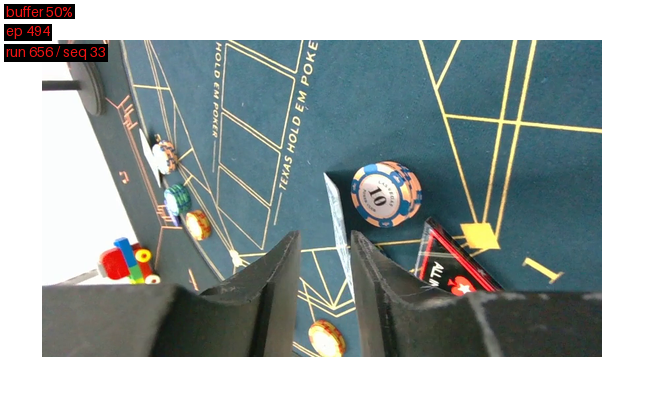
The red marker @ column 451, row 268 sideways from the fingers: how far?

Roughly 0.08 meters right.

